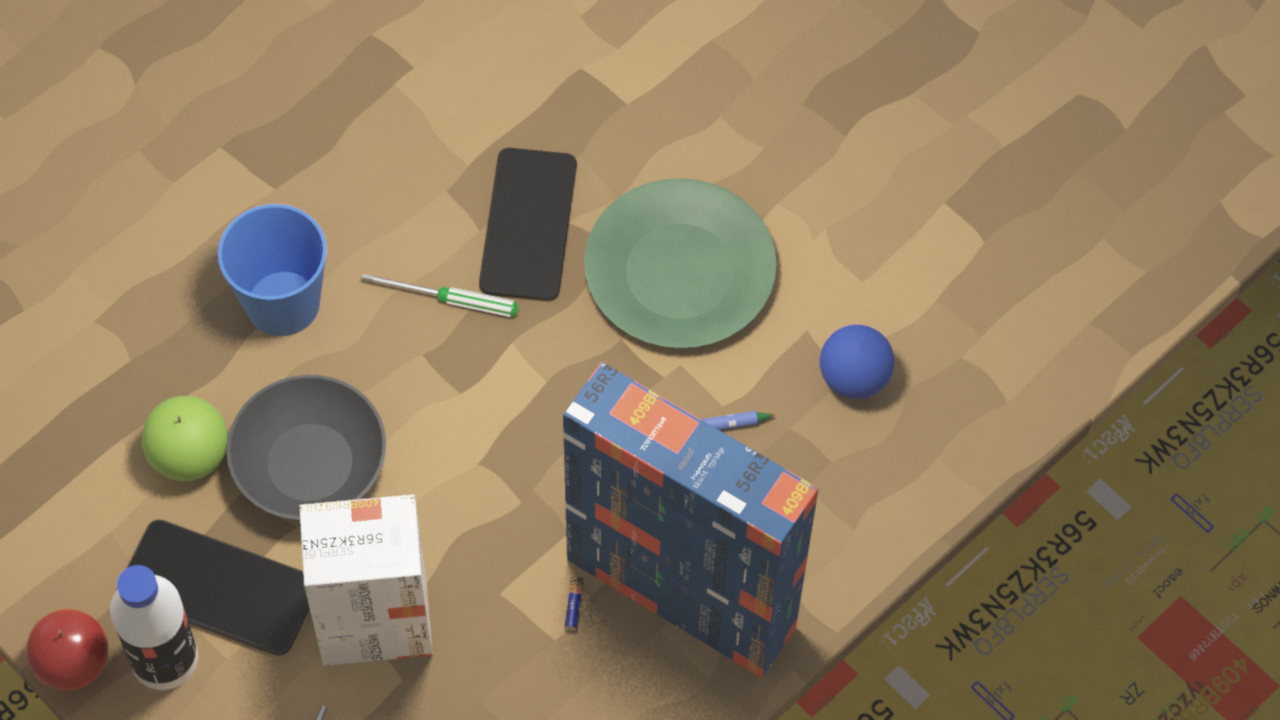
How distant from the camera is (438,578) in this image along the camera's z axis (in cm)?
244.1

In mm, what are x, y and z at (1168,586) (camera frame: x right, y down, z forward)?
(583, 250, 3282)

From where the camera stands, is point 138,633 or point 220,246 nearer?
point 138,633

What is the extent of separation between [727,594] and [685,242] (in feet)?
1.31

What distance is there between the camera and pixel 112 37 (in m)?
2.67

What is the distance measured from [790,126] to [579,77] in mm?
194

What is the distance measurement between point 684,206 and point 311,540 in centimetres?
50.9

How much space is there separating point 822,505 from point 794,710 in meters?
0.78

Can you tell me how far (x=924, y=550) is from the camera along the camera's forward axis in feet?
8.06

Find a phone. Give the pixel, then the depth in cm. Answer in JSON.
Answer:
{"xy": [227, 586], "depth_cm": 242.7}

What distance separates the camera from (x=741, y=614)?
2316mm

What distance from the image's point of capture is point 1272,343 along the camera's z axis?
3417 mm

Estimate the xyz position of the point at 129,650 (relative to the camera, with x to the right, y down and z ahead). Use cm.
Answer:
(-40.0, 22.7, 232.9)

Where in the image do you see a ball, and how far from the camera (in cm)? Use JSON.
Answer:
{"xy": [857, 361], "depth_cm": 246.7}

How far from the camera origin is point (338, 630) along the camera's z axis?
2.34 meters

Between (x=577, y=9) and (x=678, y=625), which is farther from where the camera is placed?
(x=577, y=9)

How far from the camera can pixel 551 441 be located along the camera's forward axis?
249.7 cm

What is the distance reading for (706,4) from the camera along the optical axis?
2.69 metres

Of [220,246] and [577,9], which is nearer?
[220,246]
